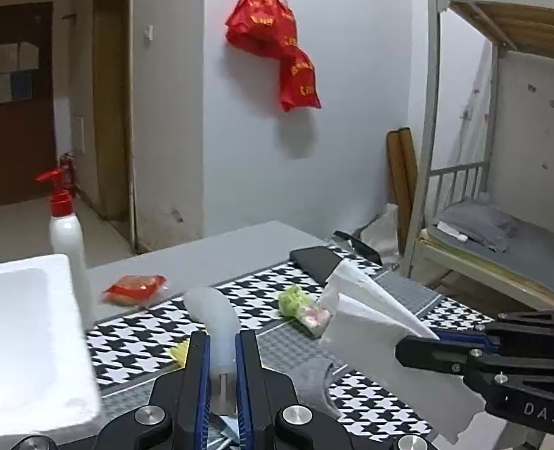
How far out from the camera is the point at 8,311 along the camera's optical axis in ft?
0.75

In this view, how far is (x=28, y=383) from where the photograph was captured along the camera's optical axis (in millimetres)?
249

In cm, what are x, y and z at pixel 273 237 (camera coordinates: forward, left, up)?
(73.4, 0.7, -2.4)

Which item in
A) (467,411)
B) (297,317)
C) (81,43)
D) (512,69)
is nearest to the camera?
(467,411)

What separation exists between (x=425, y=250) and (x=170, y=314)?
1.32m

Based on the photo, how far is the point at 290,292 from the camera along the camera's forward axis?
0.48 metres

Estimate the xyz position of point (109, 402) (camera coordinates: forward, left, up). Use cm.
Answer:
(31.1, 16.0, -17.4)

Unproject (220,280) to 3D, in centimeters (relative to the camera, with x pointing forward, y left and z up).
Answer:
(56.1, 8.4, -8.5)

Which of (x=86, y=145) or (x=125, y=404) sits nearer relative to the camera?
(x=125, y=404)

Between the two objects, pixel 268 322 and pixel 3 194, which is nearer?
pixel 268 322

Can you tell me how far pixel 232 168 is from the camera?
161.0 cm

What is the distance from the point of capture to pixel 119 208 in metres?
2.81

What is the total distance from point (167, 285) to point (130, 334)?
124 millimetres

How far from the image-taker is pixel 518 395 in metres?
0.13

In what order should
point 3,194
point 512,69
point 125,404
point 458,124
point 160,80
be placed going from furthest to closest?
point 3,194
point 458,124
point 512,69
point 160,80
point 125,404

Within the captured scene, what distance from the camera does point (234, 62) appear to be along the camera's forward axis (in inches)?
57.23

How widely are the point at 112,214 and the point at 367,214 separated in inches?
76.78

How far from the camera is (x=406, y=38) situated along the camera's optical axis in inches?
87.24

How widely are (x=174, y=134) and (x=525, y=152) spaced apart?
1.98 meters

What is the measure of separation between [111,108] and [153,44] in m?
1.09

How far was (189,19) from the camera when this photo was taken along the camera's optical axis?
4.522ft

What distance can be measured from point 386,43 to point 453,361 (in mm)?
2335

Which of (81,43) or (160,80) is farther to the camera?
(81,43)
